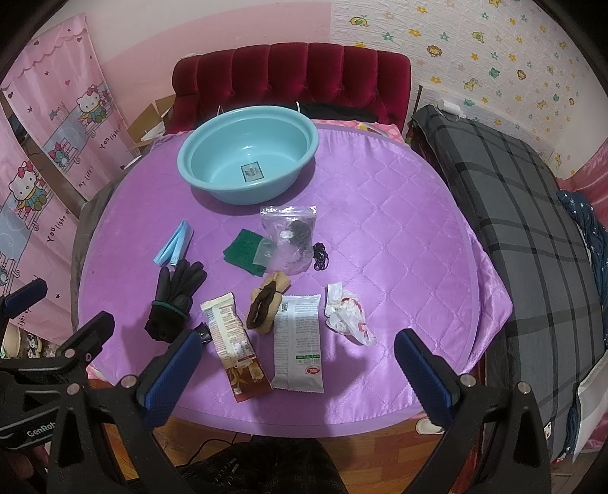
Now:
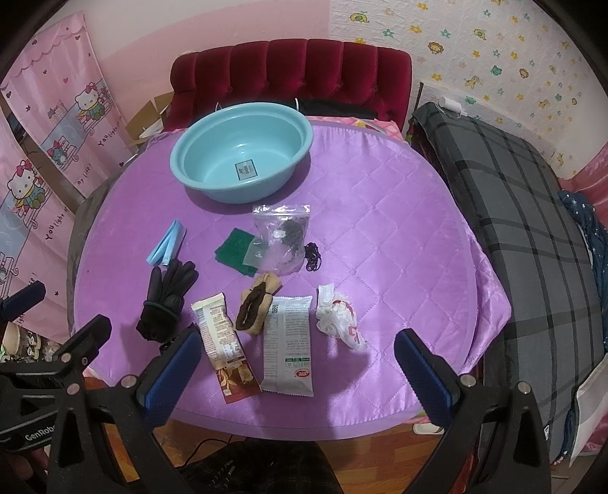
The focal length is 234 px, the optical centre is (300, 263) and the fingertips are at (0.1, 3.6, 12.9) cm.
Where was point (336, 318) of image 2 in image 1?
[345, 315]
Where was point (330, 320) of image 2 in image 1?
[340, 317]
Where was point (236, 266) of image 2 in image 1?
[245, 266]
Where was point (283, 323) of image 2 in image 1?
[293, 321]
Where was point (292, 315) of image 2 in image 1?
[302, 314]
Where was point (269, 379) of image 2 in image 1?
[280, 377]
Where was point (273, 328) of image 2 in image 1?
[283, 326]
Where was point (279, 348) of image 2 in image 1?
[290, 346]
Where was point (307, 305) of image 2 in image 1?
[316, 303]
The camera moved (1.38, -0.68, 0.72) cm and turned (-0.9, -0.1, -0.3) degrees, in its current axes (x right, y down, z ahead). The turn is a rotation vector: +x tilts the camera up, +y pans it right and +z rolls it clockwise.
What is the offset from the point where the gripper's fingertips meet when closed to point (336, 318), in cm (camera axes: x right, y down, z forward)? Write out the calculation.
Same point in image 1: (345, 315)
Lens distortion: small
Without the rotation = (345, 315) rotated by (0.9, 0.1, 0.3) degrees = (345, 311)
Shift in x = 345 - 336 = 9 px, too small to triangulate
Depth by eye ≈ 28.1 cm
Right of the camera ≈ 4.4 cm
Down from the camera ≈ 6.9 cm
From the fingertips = (right, down, depth) - fingertips = (4.4, 6.9, 28.1) - (0.1, 3.6, 12.9) = (4.3, 3.3, 15.2) cm
Between the fingers? no
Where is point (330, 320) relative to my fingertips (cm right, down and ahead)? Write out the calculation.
Same point in image 1: (340, 317)
Lens distortion: small
Without the rotation = (340, 317) rotated by (0.9, 0.1, 0.3) degrees = (340, 313)
Shift in x = 340 - 330 = 10 px
Pixels from centre = 340 - 300 = 40 px
Depth = (focal length · move right - pixels from centre · move ahead) / shift = (234 · 1.38 - 40 · 0.72) / 10 = (322.92 - 28.8) / 10 = 294.12 / 10 = 29.4 cm
Right of the camera ≈ 3.9 cm
Down from the camera ≈ 7.4 cm
From the fingertips = (right, down, depth) - fingertips = (3.9, 7.4, 29.4) - (0.1, 3.6, 12.9) = (3.8, 3.8, 16.5) cm
Between the fingers? no
